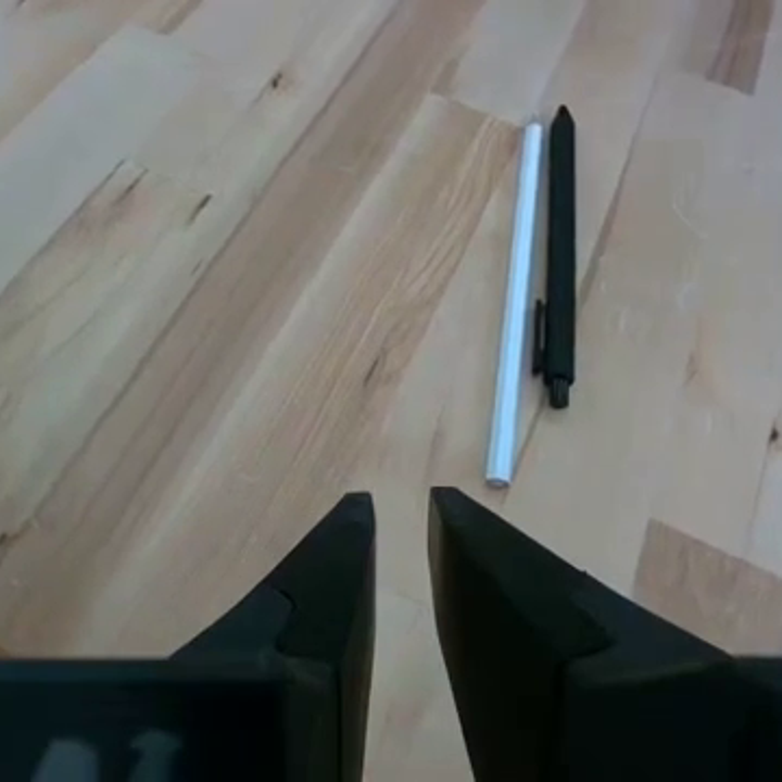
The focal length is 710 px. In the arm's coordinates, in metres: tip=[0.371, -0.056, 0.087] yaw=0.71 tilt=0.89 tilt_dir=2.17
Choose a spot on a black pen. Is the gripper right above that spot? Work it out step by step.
Black pen: at (555, 313)
Where the gripper would land: (324, 645)
Offset right in the image ≈ 0.078 m
Offset up in the image ≈ 0.111 m
Image right, in the arm's axes = (cos(yaw), sin(yaw)) = (cos(0.71), sin(0.71)) = (0.758, 0.652)
Image up, in the arm's axes = (-sin(yaw), cos(yaw)) = (-0.652, 0.758)
Move = offset right × image right + offset up × image up = 0.078 × (0.758, 0.652) + 0.111 × (-0.652, 0.758) = (-0.013, 0.135) m
Target = tip + move = (0.371, -0.056) + (-0.013, 0.135) = (0.358, 0.079) m
Distance to move = √((-0.013)² + 0.135²) = 0.136 m
Lined up (within 0.02 m)? 0.136 ≥ 0.02, so no
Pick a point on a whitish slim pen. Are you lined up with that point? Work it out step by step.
Whitish slim pen: at (502, 457)
Where the gripper would land: (324, 645)
Offset right in the image ≈ 0.055 m
Offset up in the image ≈ 0.057 m
Image right, in the arm's axes = (cos(yaw), sin(yaw)) = (cos(0.71), sin(0.71)) = (0.758, 0.652)
Image up, in the arm's axes = (-sin(yaw), cos(yaw)) = (-0.652, 0.758)
Move = offset right × image right + offset up × image up = 0.055 × (0.758, 0.652) + 0.057 × (-0.652, 0.758) = (0.005, 0.079) m
Target = tip + move = (0.371, -0.056) + (0.005, 0.079) = (0.376, 0.023) m
Distance to move = √(0.005² + 0.079²) = 0.079 m
Lined up (within 0.02 m)? 0.079 ≥ 0.02, so no
